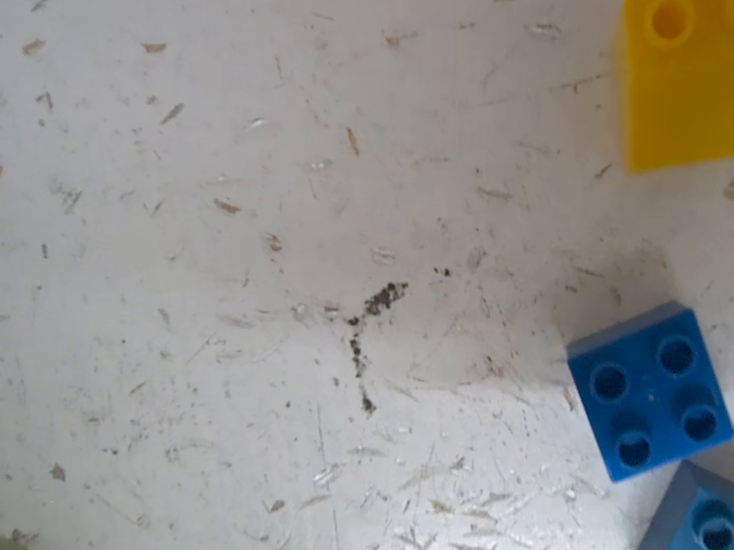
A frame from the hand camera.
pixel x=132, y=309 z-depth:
0.19m
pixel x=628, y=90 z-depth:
0.13m
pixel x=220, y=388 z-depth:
0.18m
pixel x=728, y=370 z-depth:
0.15m
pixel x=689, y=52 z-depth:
0.12m
